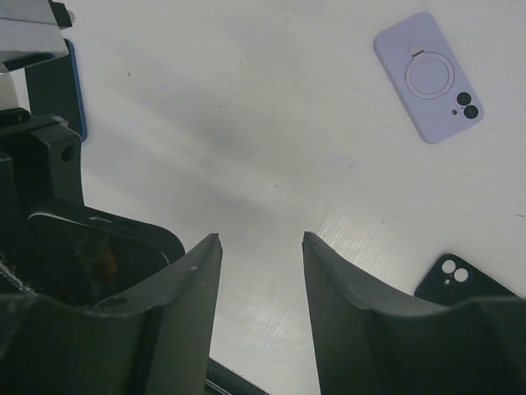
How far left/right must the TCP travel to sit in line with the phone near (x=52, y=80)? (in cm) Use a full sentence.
Centering the tool tip on the phone near (x=52, y=80) calls for a sideways translation of 28.5 centimetres left.
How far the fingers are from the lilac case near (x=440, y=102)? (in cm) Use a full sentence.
Right now, the lilac case near (x=440, y=102) is 34.1 centimetres from the gripper tips.
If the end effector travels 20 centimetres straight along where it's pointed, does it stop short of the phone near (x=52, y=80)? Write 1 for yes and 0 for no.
1
